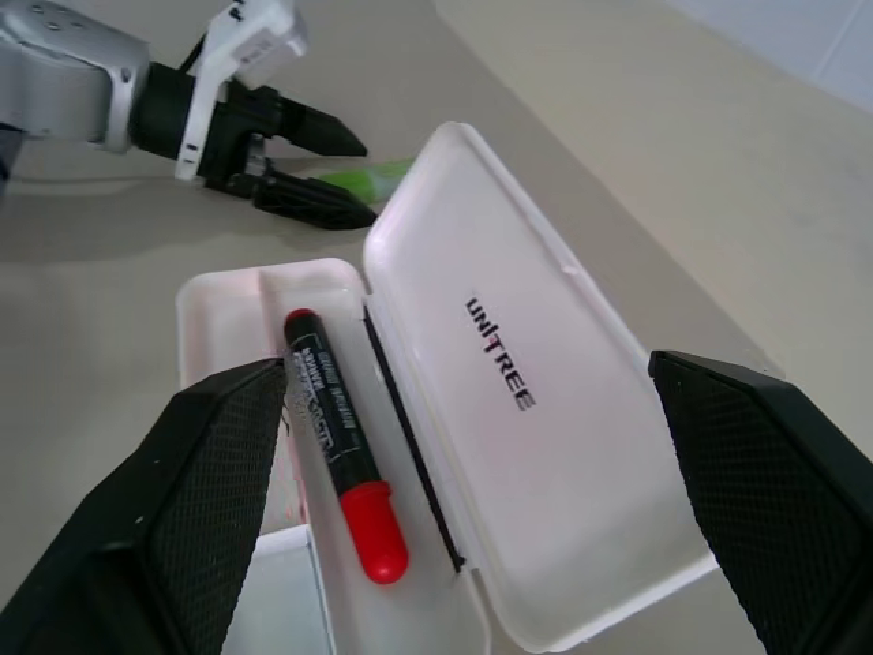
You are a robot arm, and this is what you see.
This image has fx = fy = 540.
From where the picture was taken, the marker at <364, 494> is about 0.203 m away.
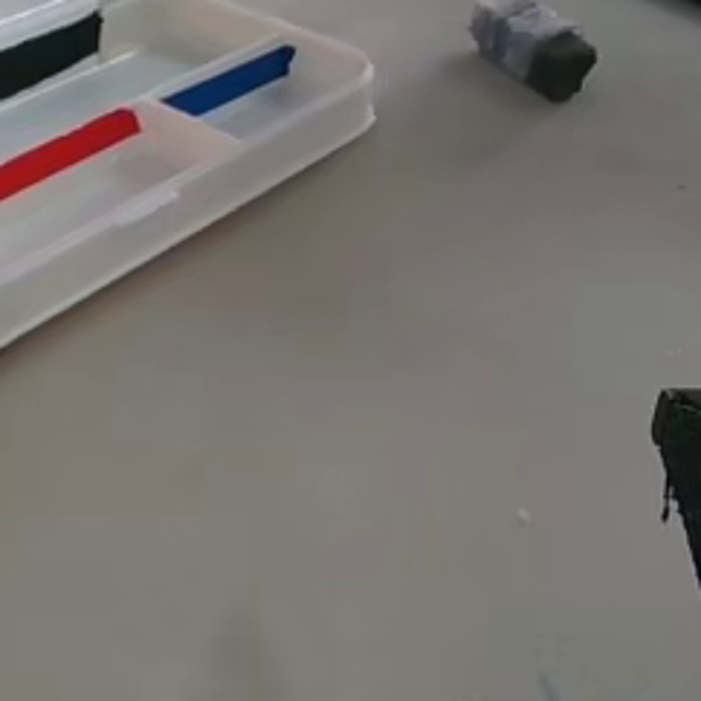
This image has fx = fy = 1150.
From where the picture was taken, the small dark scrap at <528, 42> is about 0.336 m away.
